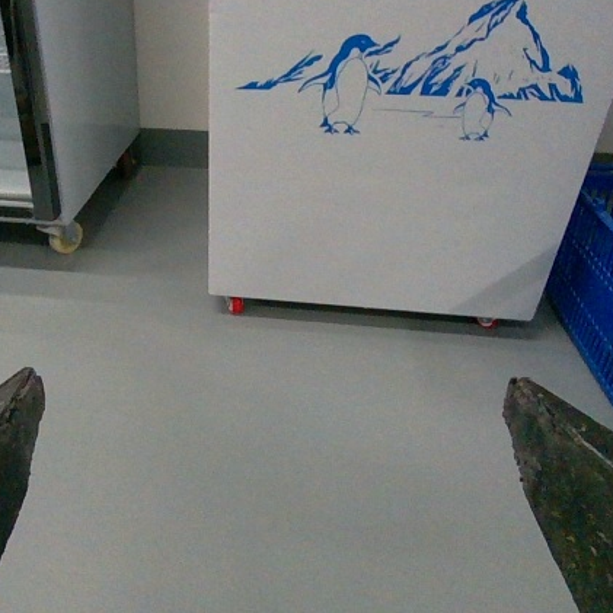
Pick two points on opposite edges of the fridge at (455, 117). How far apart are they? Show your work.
Actual size ≈ 48.0 cm
Edge pixels: (210, 117), (604, 117)
Apparent size = 604 − 210 = 394 px
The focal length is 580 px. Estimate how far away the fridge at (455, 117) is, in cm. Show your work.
Depth = focal length × actual size / apparent size = 580 × 48.0 / 394 = 70.7 cm
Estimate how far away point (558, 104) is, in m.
0.690
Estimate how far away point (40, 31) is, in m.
0.809
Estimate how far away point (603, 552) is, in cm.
7.7
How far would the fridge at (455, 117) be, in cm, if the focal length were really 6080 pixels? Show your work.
Depth = focal length × actual size / apparent size = 6080 × 48.0 / 394 = 740.7 cm
